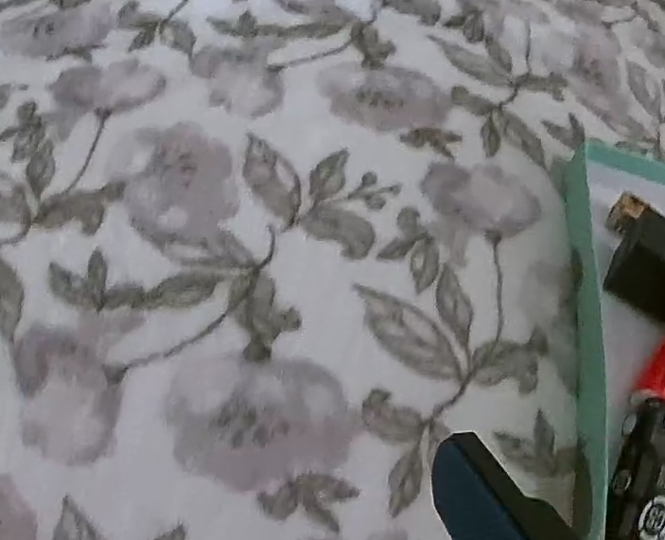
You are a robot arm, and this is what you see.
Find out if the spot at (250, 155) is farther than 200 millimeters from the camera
yes
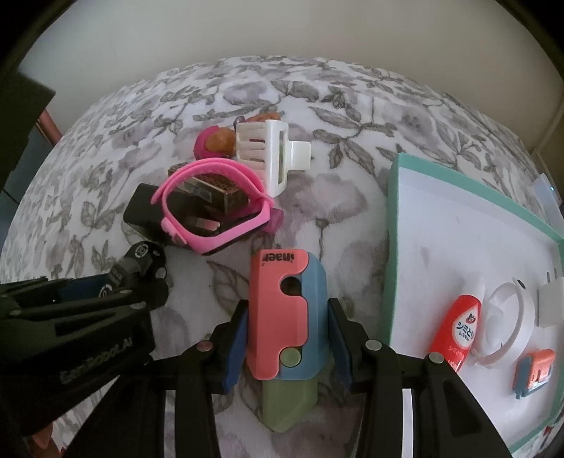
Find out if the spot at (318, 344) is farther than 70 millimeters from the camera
yes
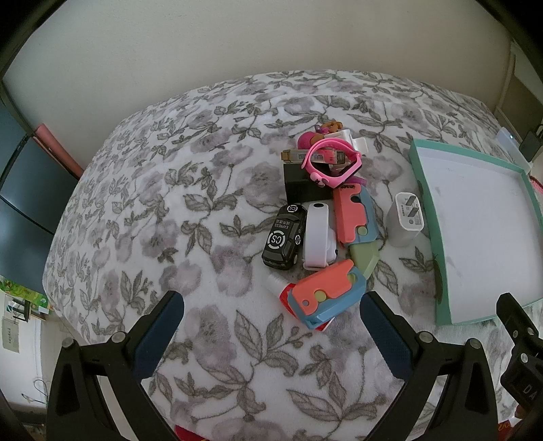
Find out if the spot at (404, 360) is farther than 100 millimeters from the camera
no
